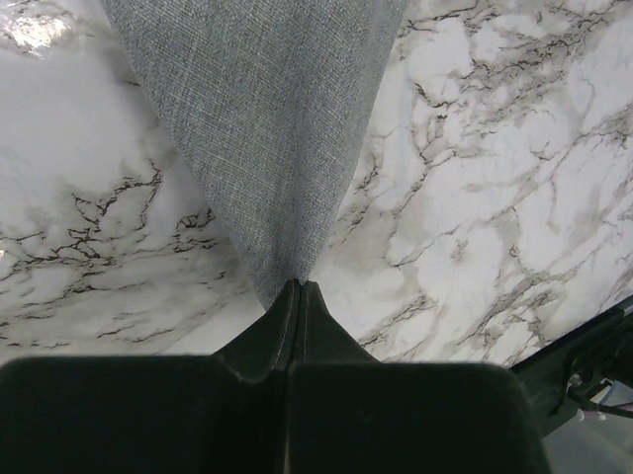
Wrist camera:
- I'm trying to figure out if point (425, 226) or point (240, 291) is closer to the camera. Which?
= point (240, 291)
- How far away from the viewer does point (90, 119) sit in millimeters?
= 130
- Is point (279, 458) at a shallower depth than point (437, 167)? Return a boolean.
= True
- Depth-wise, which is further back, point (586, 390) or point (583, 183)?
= point (586, 390)
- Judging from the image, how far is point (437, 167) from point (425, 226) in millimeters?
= 35
